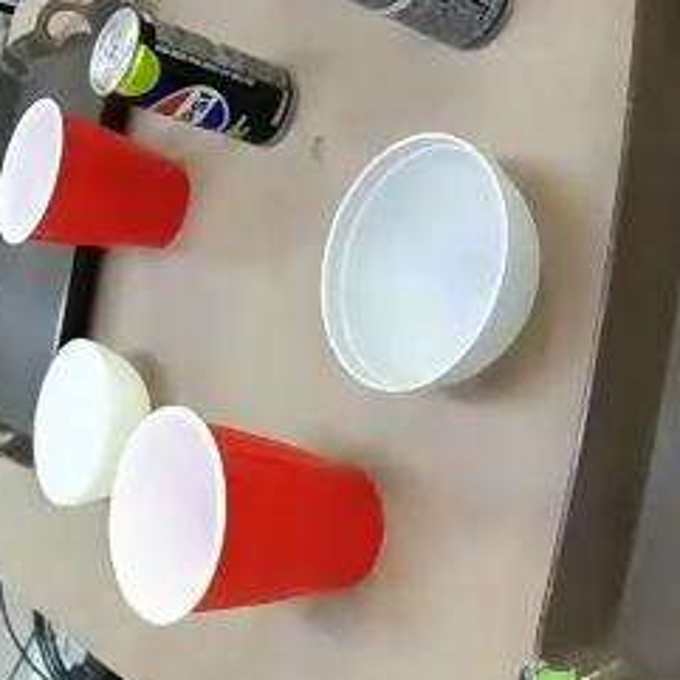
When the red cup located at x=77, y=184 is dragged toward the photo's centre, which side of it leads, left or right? right
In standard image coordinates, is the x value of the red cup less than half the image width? yes
